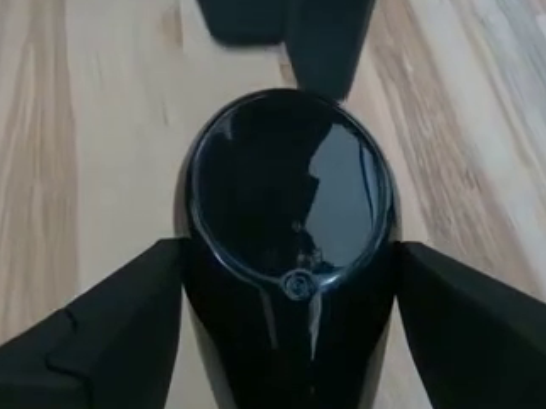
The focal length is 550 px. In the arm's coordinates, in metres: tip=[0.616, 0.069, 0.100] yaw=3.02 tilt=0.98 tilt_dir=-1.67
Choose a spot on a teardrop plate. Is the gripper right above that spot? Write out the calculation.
Teardrop plate: at (287, 228)
Going straight down, the gripper lands at: (291, 260)
Error right in the image ~ -0.001 m
Error up in the image ~ 0.000 m
Image right, in the arm's axes = (cos(yaw), sin(yaw)) = (cos(3.02), sin(3.02)) = (-0.993, 0.121)
Image up, in the arm's axes = (-sin(yaw), cos(yaw)) = (-0.121, -0.993)
Move = error right * image right + error up * image up = -0.001 * (-0.993, 0.121) + 0.000 * (-0.121, -0.993) = (0.001, 0.000) m
New position = tip + move = (0.616, 0.069) + (0.001, 0.000) = (0.617, 0.069) m
Distance to move = sqrt(0.001**2 + 0.000**2) = 0.001 m
Lined up (within 0.02 m)? 0.001 < 0.02, so yes
